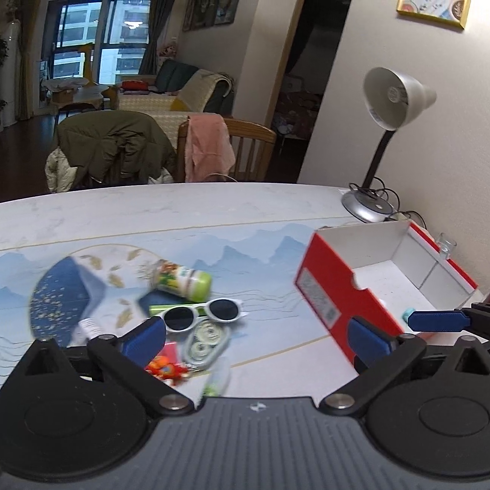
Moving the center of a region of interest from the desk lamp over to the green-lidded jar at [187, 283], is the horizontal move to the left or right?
left

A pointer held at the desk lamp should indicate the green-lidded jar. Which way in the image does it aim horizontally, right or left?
left

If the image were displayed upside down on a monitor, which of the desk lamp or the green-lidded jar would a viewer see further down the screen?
the desk lamp

